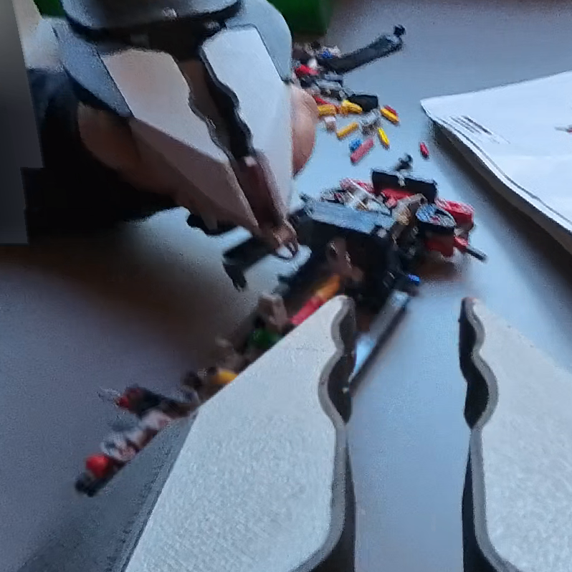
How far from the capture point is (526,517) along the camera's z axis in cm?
6.8

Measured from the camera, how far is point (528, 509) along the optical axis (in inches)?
2.72

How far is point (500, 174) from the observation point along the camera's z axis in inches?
14.04

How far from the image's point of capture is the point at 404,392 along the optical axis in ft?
0.886

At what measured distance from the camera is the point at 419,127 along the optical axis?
46.3 cm

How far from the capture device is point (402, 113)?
1.593 feet

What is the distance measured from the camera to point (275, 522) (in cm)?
7.5

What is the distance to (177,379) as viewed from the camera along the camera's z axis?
0.309 m

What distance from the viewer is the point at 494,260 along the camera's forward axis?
329 millimetres
